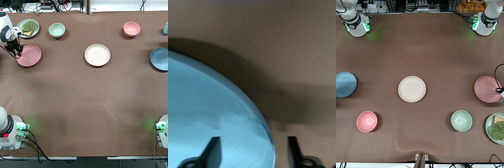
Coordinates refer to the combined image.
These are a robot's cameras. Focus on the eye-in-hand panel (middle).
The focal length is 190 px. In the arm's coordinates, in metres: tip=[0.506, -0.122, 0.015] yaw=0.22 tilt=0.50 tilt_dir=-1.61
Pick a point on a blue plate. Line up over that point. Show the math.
Blue plate: at (177, 118)
Going straight down, the gripper lands at: (257, 129)
Offset right in the image ≈ -0.082 m
Offset up in the image ≈ -0.002 m
Image right, in the arm's axes = (cos(yaw), sin(yaw)) = (cos(0.22), sin(0.22)) = (0.976, 0.218)
Image up, in the arm's axes = (-sin(yaw), cos(yaw)) = (-0.218, 0.976)
Move = offset right × image right + offset up × image up = -0.082 × (0.976, 0.218) + (-0.002) × (-0.218, 0.976) = (-0.080, -0.020) m
New position = tip + move = (0.506, -0.122) + (-0.080, -0.020) = (0.426, -0.142) m
Distance to move = √((-0.080)² + (-0.020)²) = 0.082 m
Lined up to begin with (within 0.02 m)? 0.082 ≥ 0.02, so no
